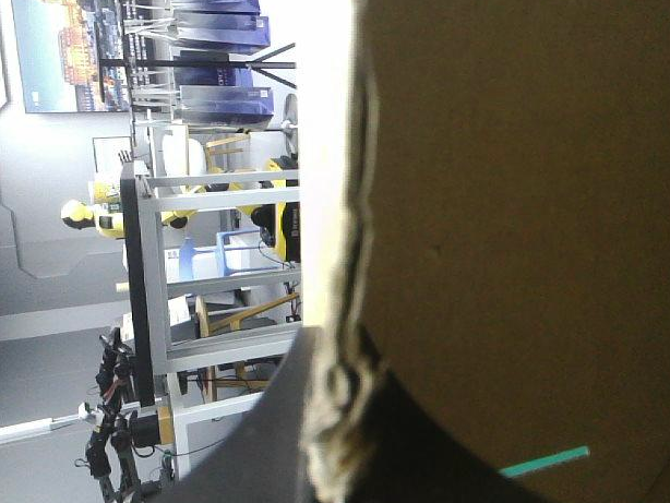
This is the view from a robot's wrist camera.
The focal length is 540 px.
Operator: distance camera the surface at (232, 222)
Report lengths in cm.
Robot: 499.0 cm
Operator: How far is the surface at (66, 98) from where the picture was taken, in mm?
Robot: 5016 mm
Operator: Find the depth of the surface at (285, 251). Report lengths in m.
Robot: 3.377 m
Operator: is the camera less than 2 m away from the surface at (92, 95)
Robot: no
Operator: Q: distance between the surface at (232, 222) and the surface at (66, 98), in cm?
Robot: 196.5 cm
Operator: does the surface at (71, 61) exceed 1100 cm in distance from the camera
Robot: no
